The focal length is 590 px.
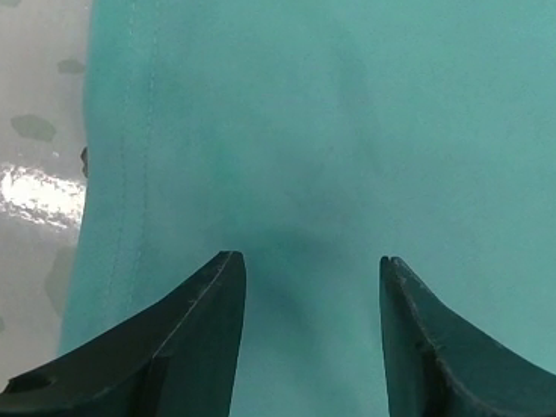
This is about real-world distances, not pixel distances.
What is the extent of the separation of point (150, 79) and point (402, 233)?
0.088 meters

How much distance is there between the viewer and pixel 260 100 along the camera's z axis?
171 millimetres

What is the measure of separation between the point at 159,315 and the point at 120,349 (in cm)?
1.4

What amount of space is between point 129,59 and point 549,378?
0.136m

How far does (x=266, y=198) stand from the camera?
17.7 cm

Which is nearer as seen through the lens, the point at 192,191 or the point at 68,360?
the point at 68,360

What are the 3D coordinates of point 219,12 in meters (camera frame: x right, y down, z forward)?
(-0.016, -0.055, 0.165)

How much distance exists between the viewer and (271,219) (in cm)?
17.9

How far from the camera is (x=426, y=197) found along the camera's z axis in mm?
181

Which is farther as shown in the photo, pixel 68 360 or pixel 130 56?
pixel 130 56

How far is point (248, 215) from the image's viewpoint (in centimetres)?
17.8

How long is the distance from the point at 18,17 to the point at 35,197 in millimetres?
49

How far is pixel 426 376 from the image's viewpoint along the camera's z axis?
78 mm

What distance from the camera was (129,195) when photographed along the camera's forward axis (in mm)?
174

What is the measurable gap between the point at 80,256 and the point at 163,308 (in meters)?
0.079

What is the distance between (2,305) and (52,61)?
0.234 feet

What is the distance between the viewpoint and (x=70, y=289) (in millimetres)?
179

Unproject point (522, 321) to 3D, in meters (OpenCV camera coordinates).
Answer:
(0.081, 0.038, 0.191)

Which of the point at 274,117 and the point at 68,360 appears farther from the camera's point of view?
the point at 274,117

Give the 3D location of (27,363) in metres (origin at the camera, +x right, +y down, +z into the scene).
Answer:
(-0.072, 0.045, 0.183)

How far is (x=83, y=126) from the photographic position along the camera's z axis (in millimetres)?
169
